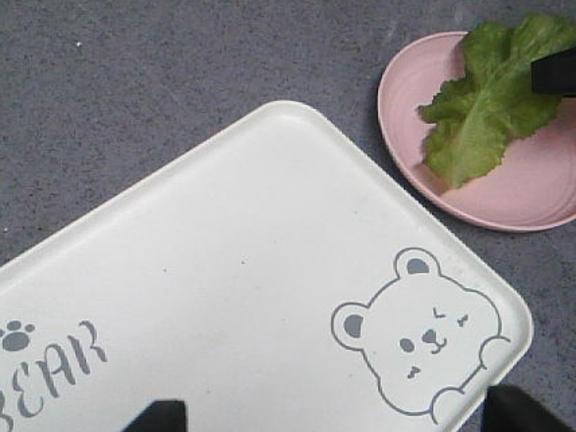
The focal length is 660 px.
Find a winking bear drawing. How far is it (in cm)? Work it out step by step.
Pixel: (424, 331)
Endpoints: (376, 293), (470, 380)
Span in the image = sqrt((470 - 376)^2 + (380 - 293)^2) = 128 px
True span ≈ 8.7 cm
Depth = focal length * true span / span in the image = 660 * 8.7 / 128 = 44.9 cm
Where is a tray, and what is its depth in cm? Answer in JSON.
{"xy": [267, 284], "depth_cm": 45.5}
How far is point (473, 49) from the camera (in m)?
0.560
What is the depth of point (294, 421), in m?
0.415
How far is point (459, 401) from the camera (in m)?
0.445
